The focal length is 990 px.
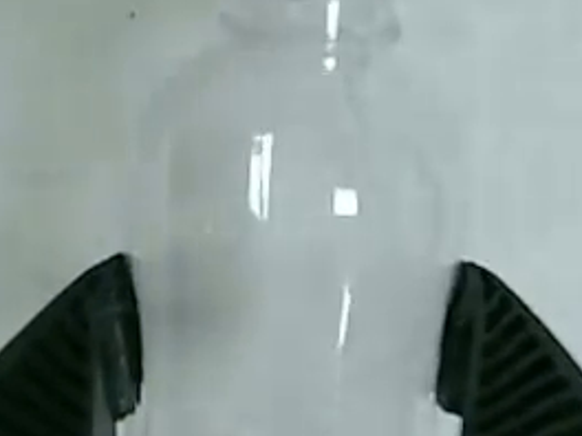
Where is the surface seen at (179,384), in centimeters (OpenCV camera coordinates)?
(-1.7, 2.6, 15.7)

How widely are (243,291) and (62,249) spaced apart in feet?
0.18

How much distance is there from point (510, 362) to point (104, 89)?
9.8 cm

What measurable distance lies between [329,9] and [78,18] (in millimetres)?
46

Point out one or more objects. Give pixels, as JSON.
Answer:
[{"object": "uncapped bottle", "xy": [294, 177]}]

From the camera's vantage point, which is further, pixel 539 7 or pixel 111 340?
pixel 539 7

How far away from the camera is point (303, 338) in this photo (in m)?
0.15

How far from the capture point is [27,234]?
192mm

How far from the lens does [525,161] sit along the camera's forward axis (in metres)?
0.18

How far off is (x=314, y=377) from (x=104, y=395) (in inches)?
1.88

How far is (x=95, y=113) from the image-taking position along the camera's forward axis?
18.2 cm

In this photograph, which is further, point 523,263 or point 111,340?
point 523,263

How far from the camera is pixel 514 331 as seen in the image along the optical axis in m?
0.12

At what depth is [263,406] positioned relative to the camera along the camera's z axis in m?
0.16

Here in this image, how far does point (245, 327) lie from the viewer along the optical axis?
0.15 metres

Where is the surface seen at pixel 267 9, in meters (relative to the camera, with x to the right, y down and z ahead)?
(-0.004, -0.034, 0.163)

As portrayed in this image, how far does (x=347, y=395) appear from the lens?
0.517 ft
